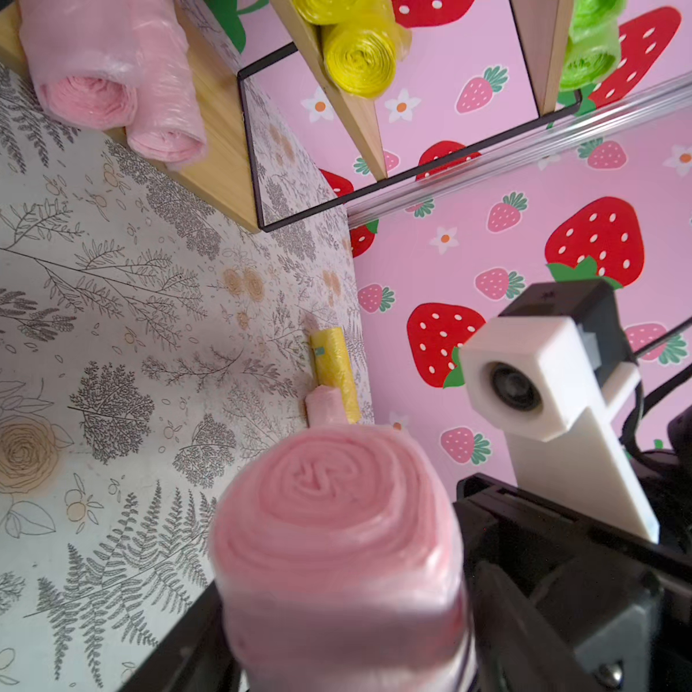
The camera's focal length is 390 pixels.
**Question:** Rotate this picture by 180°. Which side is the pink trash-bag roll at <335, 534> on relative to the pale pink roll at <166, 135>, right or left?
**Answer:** left

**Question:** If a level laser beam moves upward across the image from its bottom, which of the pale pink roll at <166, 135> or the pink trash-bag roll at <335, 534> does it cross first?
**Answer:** the pink trash-bag roll

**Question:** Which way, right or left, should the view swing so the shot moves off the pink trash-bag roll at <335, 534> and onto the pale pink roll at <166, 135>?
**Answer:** left

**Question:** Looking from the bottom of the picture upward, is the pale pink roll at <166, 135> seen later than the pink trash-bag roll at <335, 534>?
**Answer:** yes

